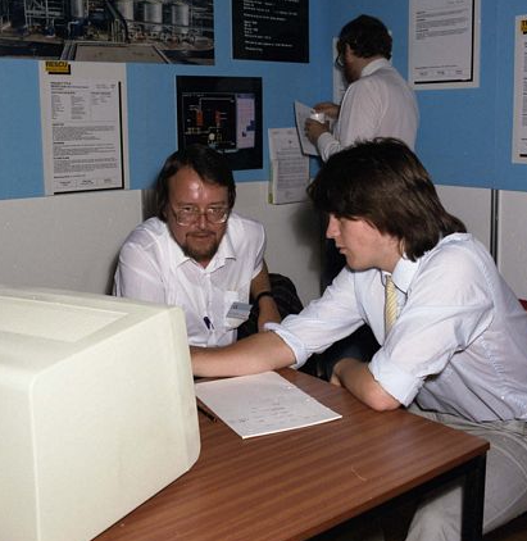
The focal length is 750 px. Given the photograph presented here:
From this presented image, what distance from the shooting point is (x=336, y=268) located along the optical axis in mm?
3622

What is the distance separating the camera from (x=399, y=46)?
328 centimetres

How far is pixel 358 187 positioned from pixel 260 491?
708 millimetres

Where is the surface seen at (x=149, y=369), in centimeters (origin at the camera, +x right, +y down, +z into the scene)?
(-17, 15, 112)

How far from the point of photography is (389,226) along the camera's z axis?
165 cm

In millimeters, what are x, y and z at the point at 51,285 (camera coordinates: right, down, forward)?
(-831, 58, 2949)

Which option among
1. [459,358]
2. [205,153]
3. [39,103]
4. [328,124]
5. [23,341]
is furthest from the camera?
[328,124]

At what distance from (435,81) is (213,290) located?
4.79 feet

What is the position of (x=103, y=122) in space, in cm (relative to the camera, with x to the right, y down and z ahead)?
(-64, -59, 297)

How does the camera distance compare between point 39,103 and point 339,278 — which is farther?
point 39,103

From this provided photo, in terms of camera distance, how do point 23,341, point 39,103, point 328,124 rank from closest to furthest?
point 23,341, point 39,103, point 328,124

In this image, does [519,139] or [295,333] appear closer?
[295,333]

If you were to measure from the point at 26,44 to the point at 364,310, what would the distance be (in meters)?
1.70

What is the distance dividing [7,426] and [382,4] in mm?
2874

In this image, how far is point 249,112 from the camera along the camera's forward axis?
3452 millimetres

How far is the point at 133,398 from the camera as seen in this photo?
42.9 inches

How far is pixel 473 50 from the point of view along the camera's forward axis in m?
2.98

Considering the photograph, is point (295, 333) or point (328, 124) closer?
point (295, 333)

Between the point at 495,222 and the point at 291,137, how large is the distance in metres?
1.10

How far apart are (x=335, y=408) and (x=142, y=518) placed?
55cm

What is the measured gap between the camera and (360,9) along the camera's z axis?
11.3ft

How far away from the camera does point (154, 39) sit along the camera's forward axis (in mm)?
3078

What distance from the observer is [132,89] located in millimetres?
3042
